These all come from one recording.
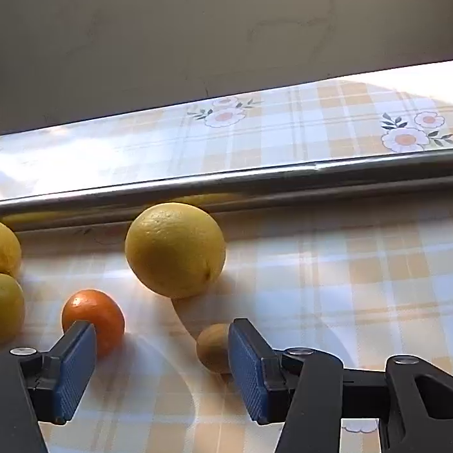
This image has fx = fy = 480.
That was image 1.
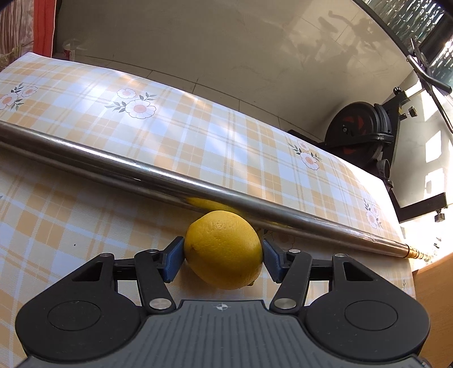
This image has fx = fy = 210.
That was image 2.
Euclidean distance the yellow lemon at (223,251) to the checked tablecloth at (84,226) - 4.5 inches
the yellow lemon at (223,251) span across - 2.0 inches
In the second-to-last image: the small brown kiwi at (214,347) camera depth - 9.2 inches
